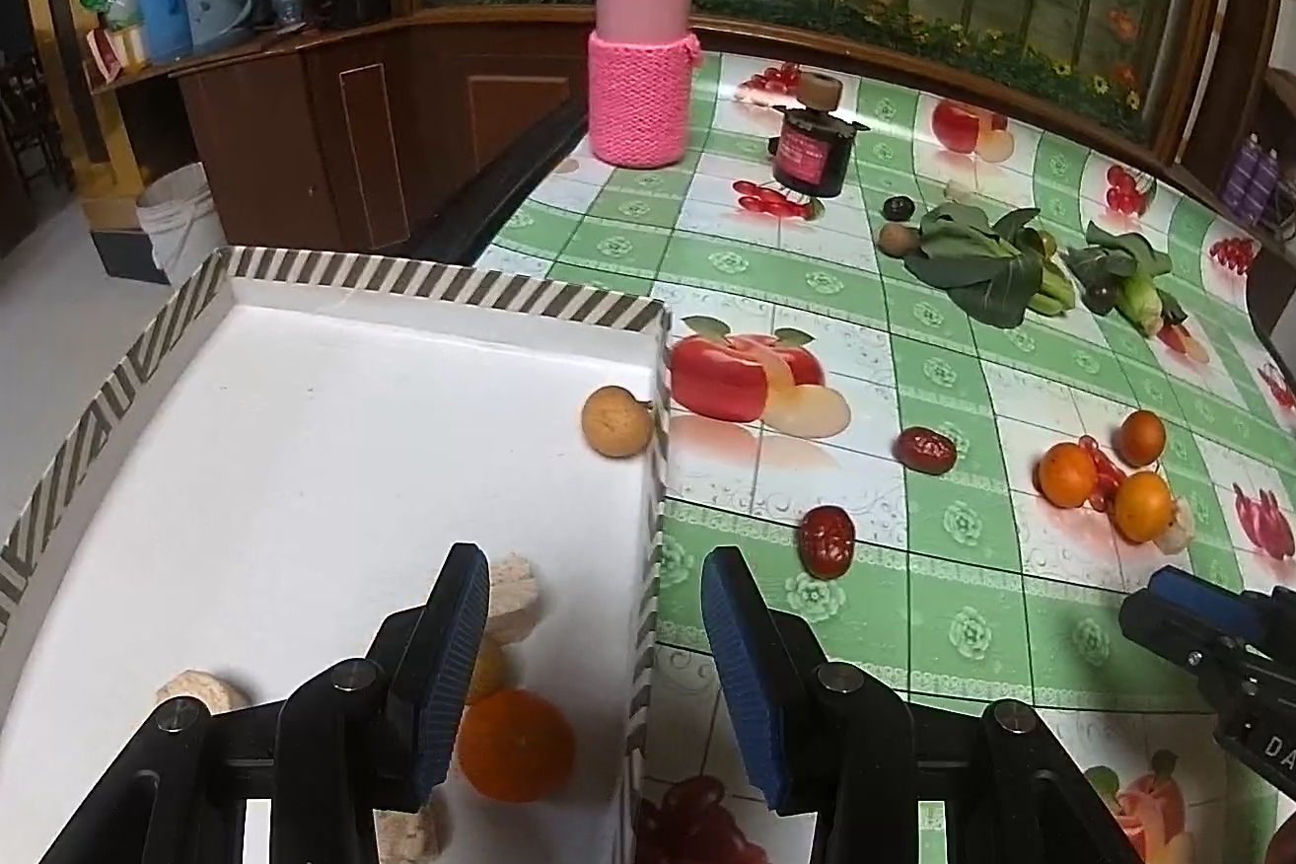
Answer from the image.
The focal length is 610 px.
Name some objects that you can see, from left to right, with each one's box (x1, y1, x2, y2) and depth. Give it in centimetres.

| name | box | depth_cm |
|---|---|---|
| white trash bin | [136, 163, 226, 285] | 135.3 |
| dark glass jar | [773, 73, 858, 198] | 39.7 |
| red date | [797, 505, 856, 580] | 20.4 |
| red date | [894, 426, 957, 475] | 23.6 |
| green leafy vegetable | [947, 251, 1044, 328] | 32.3 |

